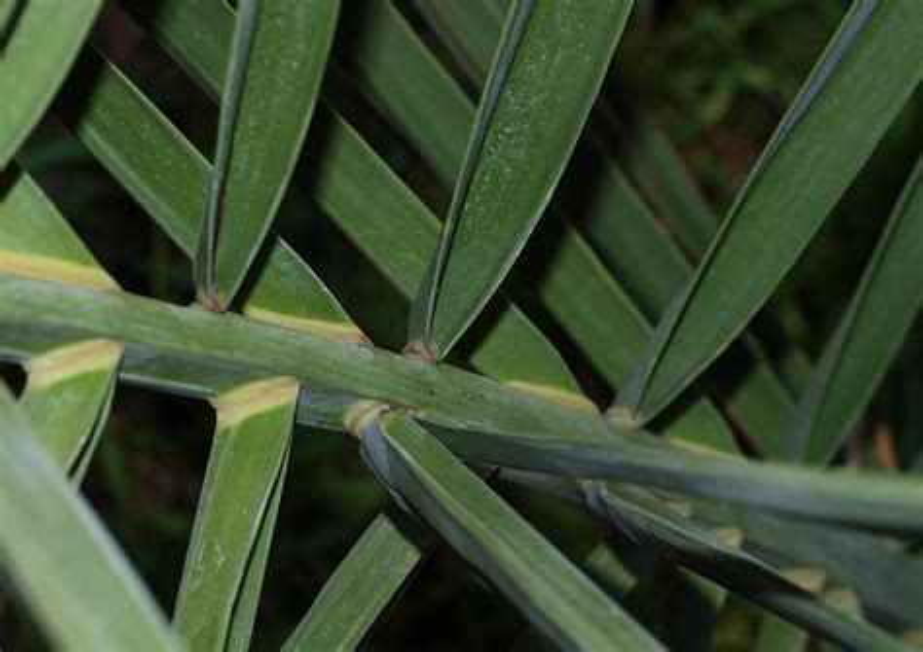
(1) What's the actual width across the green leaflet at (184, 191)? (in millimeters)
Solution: 19mm
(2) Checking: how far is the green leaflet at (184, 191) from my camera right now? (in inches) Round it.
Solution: 23in
